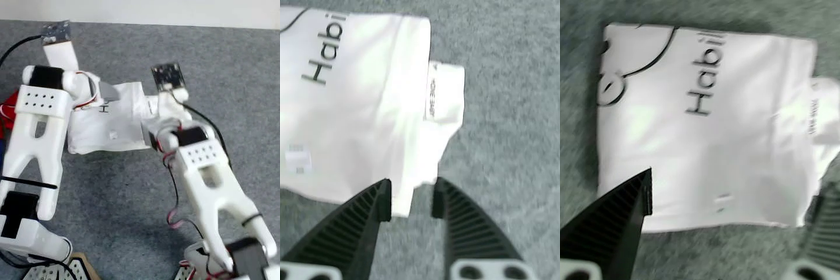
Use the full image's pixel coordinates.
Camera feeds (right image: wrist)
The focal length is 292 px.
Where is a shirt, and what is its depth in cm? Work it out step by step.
Position in the image: (719, 121)
Edge pixels: (720, 224), (723, 31)
Span in pixels = sqrt((723 - 720)^2 + (224 - 31)^2) = 193 px
True span ≈ 13.7 cm
Depth = focal length * true span / span in pixels = 292 * 13.7 / 193 = 20.7 cm
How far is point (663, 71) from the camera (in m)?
0.20
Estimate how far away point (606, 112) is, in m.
0.20
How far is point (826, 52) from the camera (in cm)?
22.3
